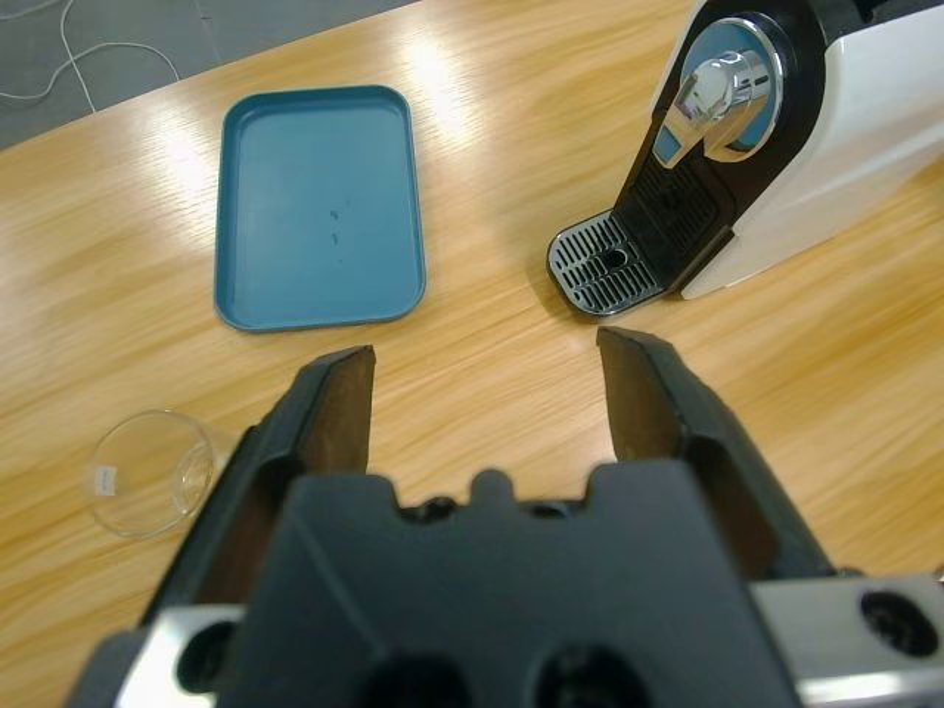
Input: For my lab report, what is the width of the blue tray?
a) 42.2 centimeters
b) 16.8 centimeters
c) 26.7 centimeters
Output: b
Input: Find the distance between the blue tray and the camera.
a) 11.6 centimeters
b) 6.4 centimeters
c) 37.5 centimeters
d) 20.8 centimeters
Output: c
